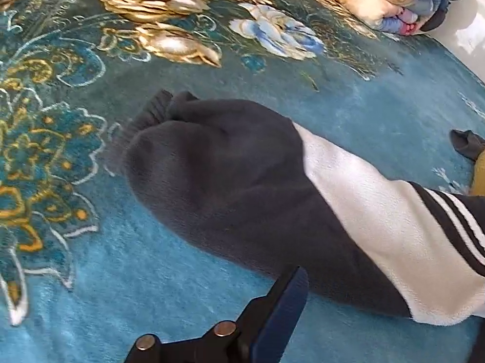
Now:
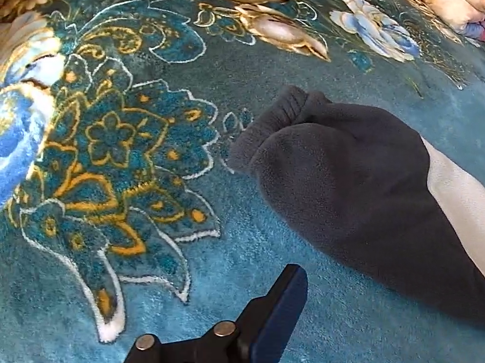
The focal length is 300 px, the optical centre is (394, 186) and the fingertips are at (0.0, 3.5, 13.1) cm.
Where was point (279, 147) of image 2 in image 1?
[141, 145]
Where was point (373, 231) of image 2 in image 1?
[232, 217]
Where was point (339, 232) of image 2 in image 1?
[197, 220]
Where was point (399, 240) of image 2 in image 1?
[263, 225]
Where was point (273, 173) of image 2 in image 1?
[136, 169]
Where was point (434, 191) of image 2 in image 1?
[313, 176]
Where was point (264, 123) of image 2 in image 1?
[132, 125]
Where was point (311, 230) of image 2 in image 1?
[171, 220]
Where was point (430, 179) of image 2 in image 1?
[307, 165]
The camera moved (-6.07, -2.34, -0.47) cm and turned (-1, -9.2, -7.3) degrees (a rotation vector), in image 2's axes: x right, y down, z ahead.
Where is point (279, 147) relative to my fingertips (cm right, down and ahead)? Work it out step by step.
Match in image 1: (141, 145)
Lens distortion: too large to triangulate
Depth: about 15.8 cm
Right of the camera: about -6.4 cm
Down from the camera: about -2.2 cm
From the fingertips = (right, down, depth) - fingertips = (-6.4, -2.2, 15.8) - (0.0, 3.5, 13.1) = (-6.4, -5.7, 2.7) cm
Would closing now pinch that exact spot? no
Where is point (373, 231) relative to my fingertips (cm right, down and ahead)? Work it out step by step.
Match in image 1: (232, 217)
Lens distortion: too large to triangulate
Depth: about 18.7 cm
Right of the camera = (x - centre x) * depth / focal length = (373 - 394) * 18.7 / 300 = -1.3 cm
Down from the camera = (y - centre y) * depth / focal length = (231 - 186) * 18.7 / 300 = 2.8 cm
From the fingertips = (right, down, depth) - fingertips = (-1.3, 2.8, 18.7) - (0.0, 3.5, 13.1) = (-1.3, -0.7, 5.6) cm
Would closing now pinch that exact spot? no
